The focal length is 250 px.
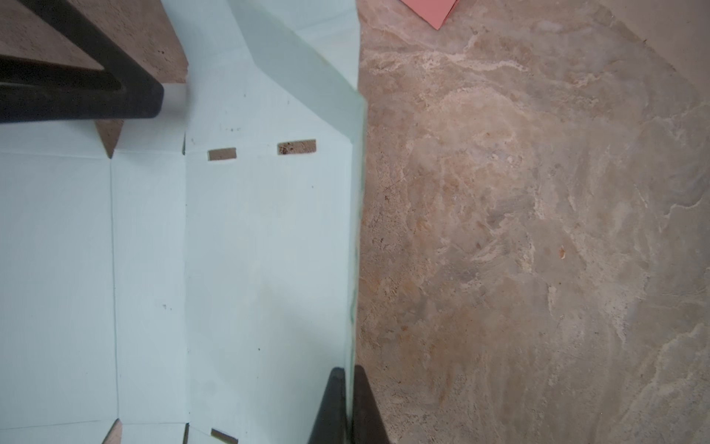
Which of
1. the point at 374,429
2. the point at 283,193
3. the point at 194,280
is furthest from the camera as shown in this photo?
the point at 194,280

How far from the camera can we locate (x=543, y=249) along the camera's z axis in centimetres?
22.8

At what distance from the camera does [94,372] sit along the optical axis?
0.139 m

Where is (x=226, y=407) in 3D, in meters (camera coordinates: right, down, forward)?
(-0.059, 0.081, 0.129)

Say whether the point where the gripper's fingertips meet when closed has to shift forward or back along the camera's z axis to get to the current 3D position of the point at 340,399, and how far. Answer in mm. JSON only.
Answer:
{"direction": "back", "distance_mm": 18}

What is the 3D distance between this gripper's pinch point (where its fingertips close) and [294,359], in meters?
0.028

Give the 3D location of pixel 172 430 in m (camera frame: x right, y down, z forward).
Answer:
(-0.094, 0.099, 0.138)

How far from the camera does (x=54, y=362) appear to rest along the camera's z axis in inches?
5.37

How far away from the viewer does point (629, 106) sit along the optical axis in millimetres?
283

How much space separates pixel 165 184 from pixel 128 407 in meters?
0.119

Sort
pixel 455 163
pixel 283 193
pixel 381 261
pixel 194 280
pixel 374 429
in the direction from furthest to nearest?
1. pixel 455 163
2. pixel 381 261
3. pixel 194 280
4. pixel 283 193
5. pixel 374 429

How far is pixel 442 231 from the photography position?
21.1cm

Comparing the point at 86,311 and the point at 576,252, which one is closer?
the point at 86,311

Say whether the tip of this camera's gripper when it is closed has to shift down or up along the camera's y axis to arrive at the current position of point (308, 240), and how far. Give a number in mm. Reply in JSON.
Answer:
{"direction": "up", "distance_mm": 50}

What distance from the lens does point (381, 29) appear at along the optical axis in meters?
0.233

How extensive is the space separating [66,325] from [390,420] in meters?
0.207

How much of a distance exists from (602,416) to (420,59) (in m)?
0.335

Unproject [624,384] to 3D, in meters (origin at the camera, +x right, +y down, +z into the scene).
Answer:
(0.252, 0.120, 0.221)

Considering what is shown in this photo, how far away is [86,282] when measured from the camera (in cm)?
14.0

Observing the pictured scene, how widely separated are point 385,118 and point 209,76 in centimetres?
14.1

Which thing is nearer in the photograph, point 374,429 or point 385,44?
point 374,429

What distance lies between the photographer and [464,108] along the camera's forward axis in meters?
0.237

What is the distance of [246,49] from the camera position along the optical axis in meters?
0.117

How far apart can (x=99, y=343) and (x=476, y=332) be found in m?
0.254

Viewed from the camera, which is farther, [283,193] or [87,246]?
[87,246]

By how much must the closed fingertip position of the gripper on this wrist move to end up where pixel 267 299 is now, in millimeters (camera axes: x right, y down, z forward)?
(-34, -23, 26)

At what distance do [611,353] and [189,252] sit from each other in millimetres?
349
